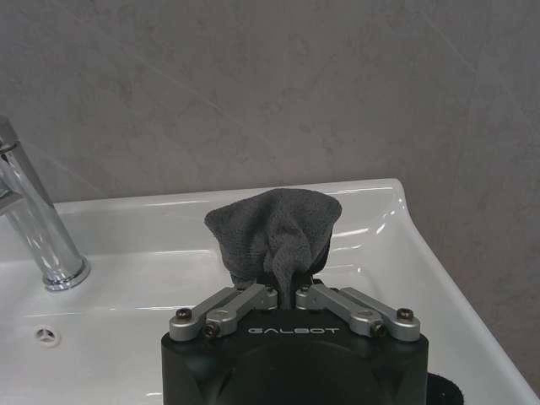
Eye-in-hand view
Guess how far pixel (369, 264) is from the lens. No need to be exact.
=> Roughly 37cm.
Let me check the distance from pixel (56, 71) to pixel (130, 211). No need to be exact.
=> Just about 17cm.
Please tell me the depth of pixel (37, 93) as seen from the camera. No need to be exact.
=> That's 35cm.
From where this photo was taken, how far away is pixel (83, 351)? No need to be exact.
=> That's 35cm.
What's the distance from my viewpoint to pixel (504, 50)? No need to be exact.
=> Depth: 33cm.
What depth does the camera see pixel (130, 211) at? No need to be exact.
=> The camera is 39cm from pixel (130, 211).
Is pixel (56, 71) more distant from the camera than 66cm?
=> No.
